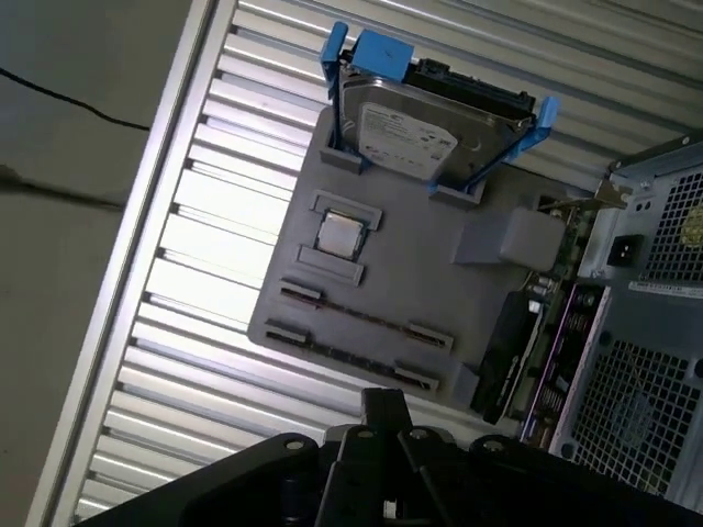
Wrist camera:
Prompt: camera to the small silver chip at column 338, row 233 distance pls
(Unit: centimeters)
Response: 34.9cm, roughly.

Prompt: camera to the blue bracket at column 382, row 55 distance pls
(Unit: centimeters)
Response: 20.4cm, roughly.

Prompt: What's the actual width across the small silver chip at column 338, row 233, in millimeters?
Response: Around 34mm across.

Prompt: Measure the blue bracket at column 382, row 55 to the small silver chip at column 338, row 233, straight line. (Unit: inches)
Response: approx 6.4in

